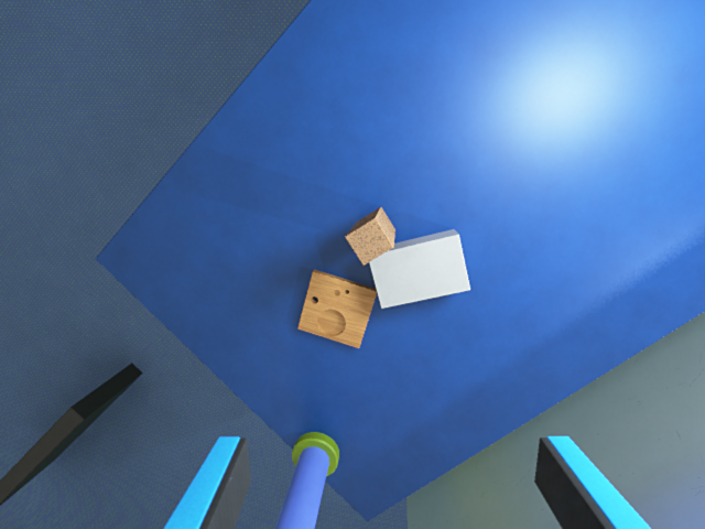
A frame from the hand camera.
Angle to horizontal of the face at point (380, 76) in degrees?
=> 0
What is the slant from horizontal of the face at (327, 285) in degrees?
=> 1
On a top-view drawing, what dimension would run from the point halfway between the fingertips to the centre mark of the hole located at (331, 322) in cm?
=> 20.0
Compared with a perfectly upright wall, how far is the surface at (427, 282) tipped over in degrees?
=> 90
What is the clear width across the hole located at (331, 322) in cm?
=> 5.0
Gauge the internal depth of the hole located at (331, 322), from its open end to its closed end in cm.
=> 0.8
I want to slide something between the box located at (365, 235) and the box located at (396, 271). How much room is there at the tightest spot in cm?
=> 0.8
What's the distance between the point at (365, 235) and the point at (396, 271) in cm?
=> 12.2
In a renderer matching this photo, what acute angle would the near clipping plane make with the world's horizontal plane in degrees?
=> 16
